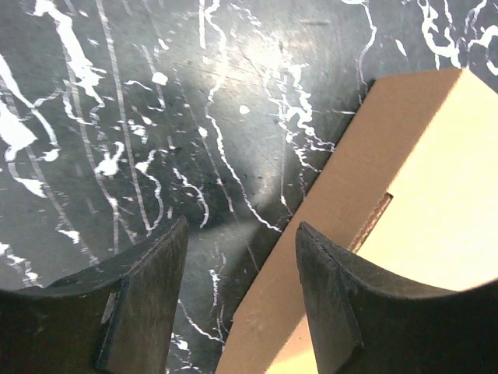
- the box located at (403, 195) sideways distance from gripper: 73 mm right
